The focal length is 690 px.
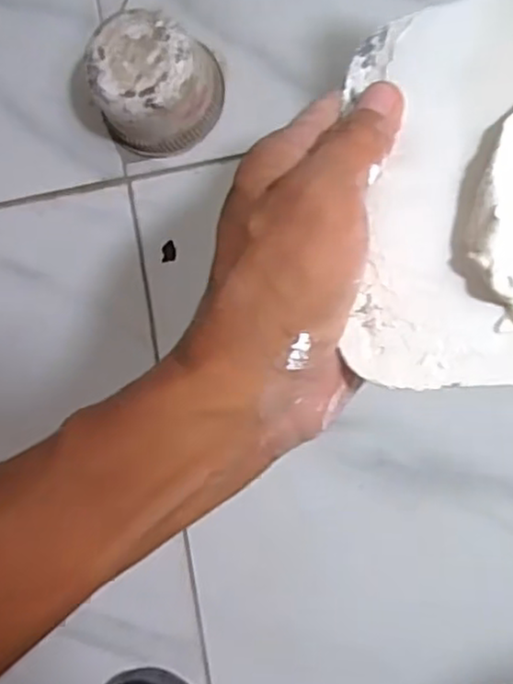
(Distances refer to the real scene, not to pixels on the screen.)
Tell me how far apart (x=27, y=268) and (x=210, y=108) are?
187mm

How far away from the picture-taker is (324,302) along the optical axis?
206 millimetres

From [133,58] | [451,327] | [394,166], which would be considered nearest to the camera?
[451,327]

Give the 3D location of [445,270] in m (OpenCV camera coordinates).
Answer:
(0.059, -0.022, 0.212)

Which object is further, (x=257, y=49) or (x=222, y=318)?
(x=257, y=49)

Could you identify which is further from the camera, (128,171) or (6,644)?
(128,171)

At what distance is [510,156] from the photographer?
0.204m

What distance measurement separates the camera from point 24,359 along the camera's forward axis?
537mm

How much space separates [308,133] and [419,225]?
5.2cm

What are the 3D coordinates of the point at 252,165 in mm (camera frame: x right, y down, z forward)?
(-1, -60, 228)

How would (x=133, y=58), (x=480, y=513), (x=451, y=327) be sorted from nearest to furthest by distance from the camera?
(x=451, y=327), (x=133, y=58), (x=480, y=513)

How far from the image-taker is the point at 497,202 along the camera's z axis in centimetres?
19.7

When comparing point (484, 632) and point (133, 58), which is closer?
point (133, 58)

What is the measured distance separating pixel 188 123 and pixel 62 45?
5.36 inches

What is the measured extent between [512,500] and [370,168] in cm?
34.7

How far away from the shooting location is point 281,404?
0.707ft

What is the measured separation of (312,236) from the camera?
0.200 meters

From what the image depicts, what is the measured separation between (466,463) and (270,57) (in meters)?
0.325

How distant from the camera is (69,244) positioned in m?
0.529

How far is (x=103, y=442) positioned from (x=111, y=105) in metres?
0.300

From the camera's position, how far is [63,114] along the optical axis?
52.3 centimetres

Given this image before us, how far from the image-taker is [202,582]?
517 mm

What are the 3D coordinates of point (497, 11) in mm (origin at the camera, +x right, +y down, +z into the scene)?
(84, -115, 227)
